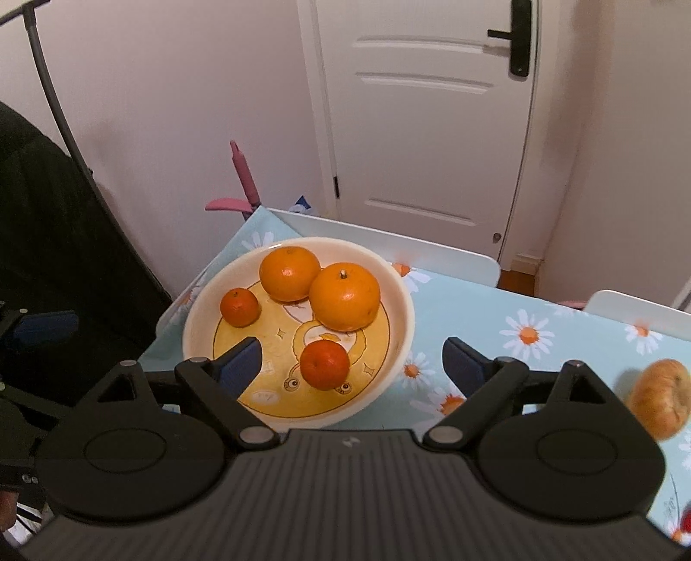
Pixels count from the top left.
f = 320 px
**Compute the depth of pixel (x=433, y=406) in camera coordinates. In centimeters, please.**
23.1 cm

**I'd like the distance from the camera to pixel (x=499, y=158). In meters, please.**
1.009 m

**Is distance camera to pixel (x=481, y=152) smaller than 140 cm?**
Yes

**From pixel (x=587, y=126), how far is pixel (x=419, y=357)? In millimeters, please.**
981 mm

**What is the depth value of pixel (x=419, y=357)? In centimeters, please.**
26.5 cm

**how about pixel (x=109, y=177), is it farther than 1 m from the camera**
No

